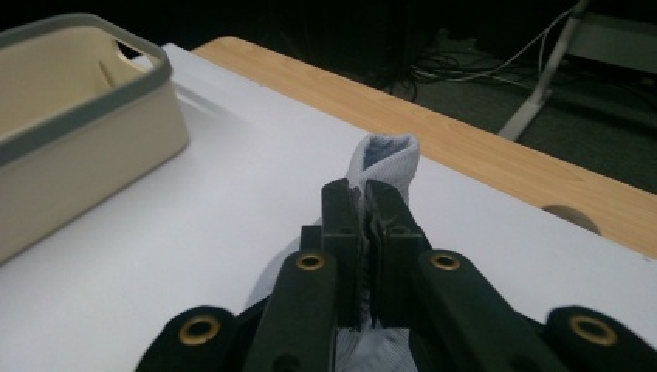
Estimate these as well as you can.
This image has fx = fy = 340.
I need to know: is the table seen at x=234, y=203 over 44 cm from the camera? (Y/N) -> N
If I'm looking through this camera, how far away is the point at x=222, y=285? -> 23.7 cm
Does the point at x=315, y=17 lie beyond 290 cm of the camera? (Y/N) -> N
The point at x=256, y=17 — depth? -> 137.8 cm
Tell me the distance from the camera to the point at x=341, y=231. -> 8.1 cm
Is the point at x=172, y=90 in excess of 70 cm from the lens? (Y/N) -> N
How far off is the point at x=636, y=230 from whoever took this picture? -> 27.8 cm
